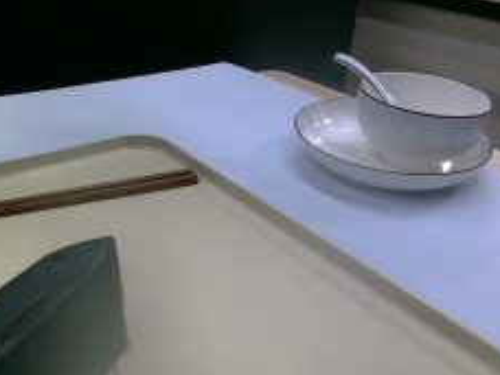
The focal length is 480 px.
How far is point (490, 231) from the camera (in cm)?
35.6
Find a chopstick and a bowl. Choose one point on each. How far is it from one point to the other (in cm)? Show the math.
Chopstick: pixel (176, 178), depth ≈ 36.9 cm
Bowl: pixel (422, 130), depth ≈ 36.5 cm
Difference in the image plane ≈ 19.3 cm
Depth difference = 36.9 − 36.5 = 0.4 cm
Distance = √(difference in the image plane² + depth difference²) = √(19.3² + 0.4²) = 19.3 cm
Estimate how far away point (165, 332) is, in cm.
24.3
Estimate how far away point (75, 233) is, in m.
0.308
